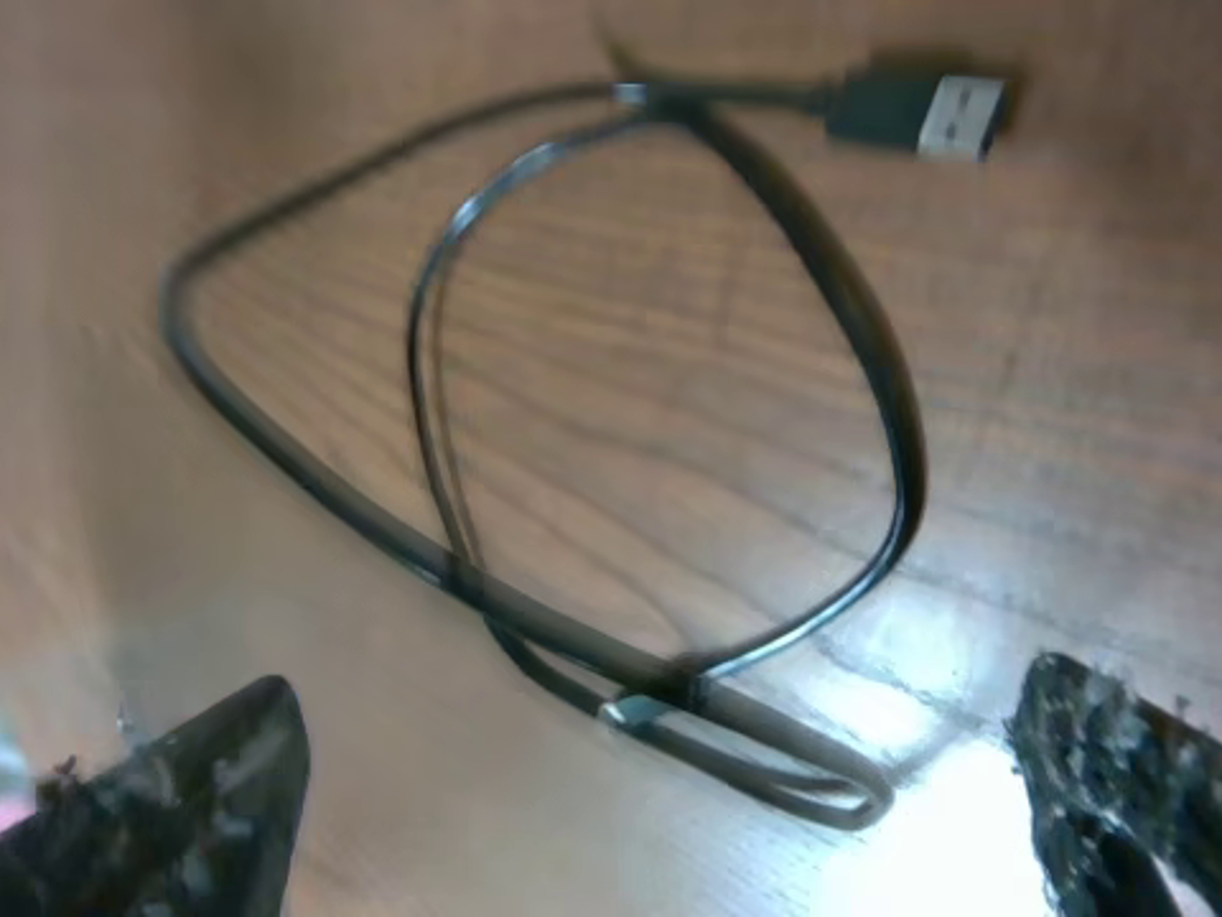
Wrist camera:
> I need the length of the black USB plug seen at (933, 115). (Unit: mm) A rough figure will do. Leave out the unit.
36
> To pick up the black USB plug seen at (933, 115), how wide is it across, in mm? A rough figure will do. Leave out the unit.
14
